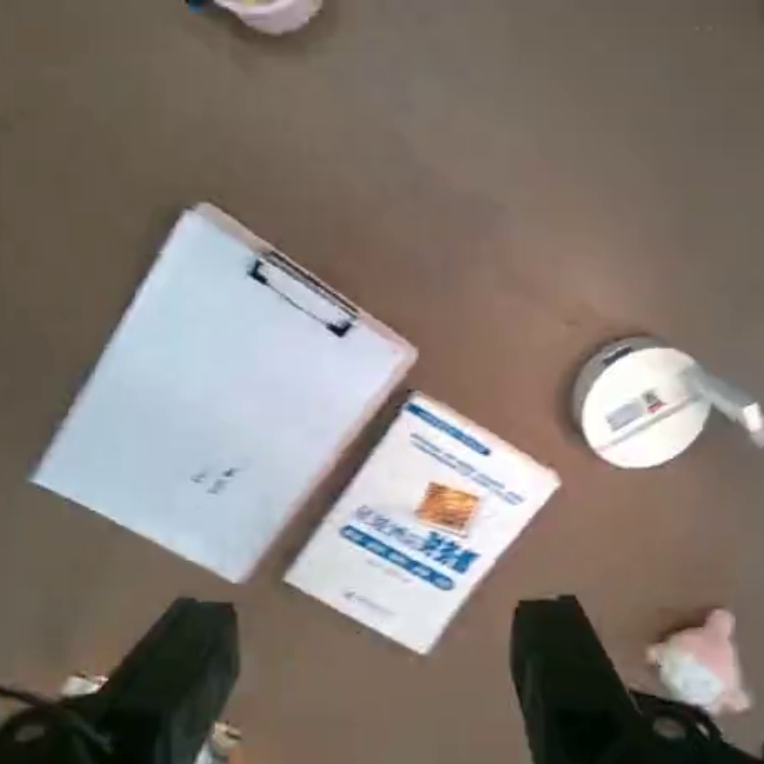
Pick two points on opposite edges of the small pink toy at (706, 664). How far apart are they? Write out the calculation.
Physical size ~ 8.3 cm
Endpoints: (659, 674), (738, 658)
Apparent size = sqrt((738 - 659)**2 + (674 - 658)**2) = 81 px
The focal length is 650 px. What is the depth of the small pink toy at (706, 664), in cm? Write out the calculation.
Depth = focal length * physical size / apparent size = 650 * 8.3 / 81 = 66.6 cm
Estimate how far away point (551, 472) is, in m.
0.619
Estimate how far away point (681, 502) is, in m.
0.662
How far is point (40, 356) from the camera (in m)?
0.558
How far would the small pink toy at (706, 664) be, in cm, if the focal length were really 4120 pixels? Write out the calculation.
Depth = focal length * physical size / apparent size = 4120 * 8.3 / 81 = 422.2 cm
